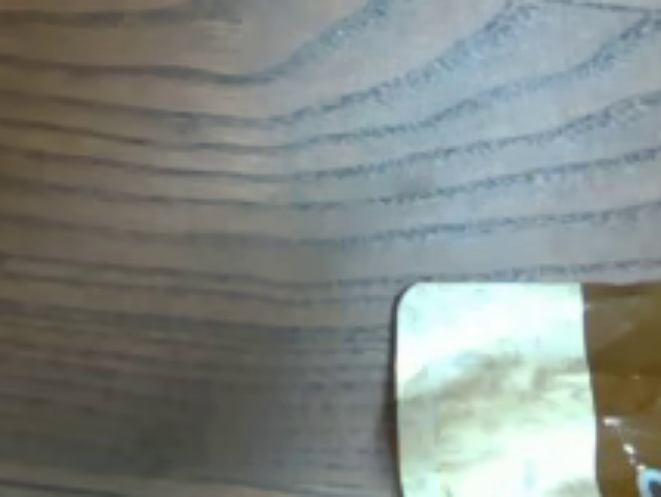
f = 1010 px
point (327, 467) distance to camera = 24.9 cm
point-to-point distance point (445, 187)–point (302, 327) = 4.7 cm
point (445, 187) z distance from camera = 24.4 cm
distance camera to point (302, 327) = 24.4 cm
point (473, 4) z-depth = 24.1 cm
